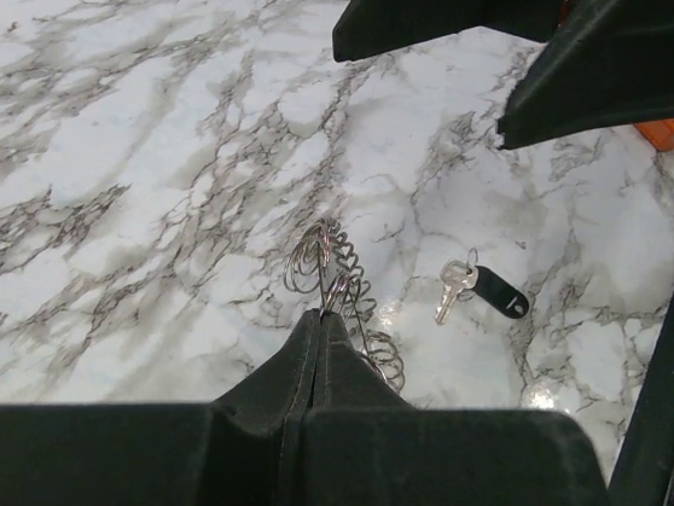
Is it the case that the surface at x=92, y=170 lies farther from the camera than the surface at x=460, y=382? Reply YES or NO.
YES

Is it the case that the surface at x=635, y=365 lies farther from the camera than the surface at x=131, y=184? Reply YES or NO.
NO

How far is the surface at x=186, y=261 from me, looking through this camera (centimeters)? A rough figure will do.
33 cm

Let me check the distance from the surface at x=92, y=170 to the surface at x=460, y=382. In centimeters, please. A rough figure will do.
31 cm

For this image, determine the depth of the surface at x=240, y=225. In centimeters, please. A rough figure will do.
35 cm

